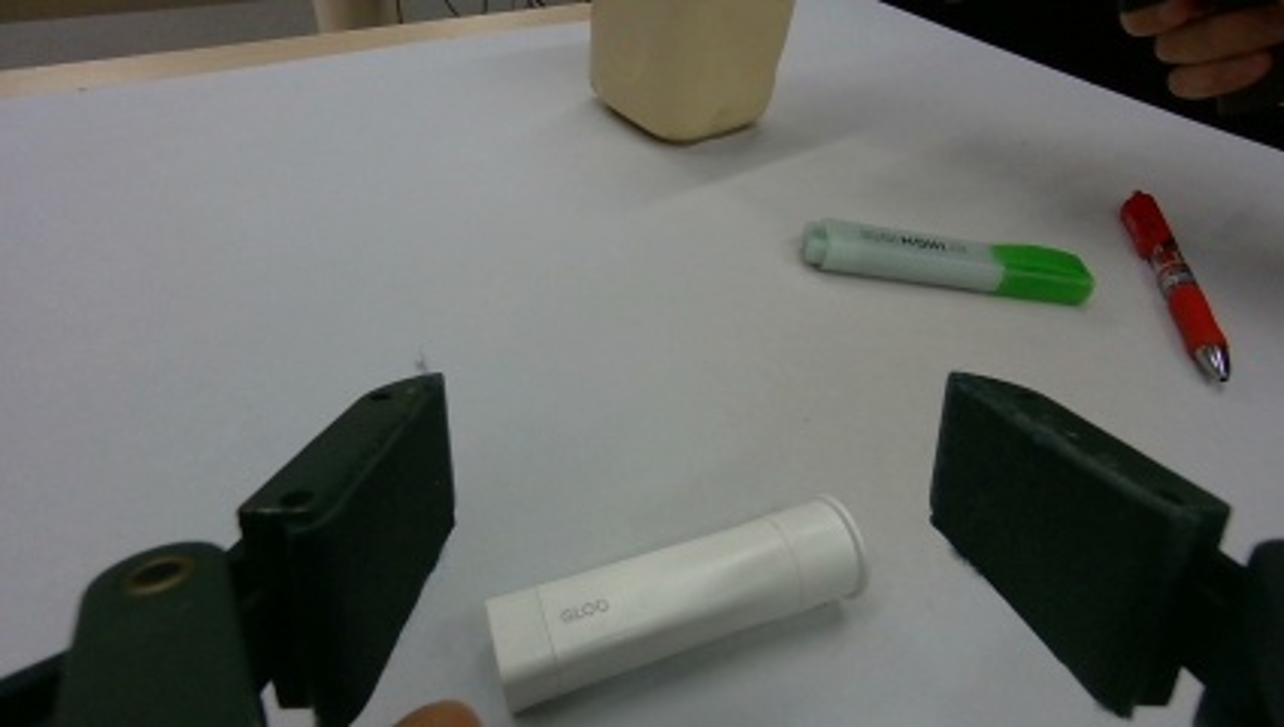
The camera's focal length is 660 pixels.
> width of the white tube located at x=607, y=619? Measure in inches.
0.9
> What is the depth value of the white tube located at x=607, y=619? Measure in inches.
5.4
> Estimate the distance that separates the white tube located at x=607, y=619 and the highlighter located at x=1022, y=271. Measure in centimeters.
23.0
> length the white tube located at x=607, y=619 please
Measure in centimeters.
8.5
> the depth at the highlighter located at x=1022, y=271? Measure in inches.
10.6
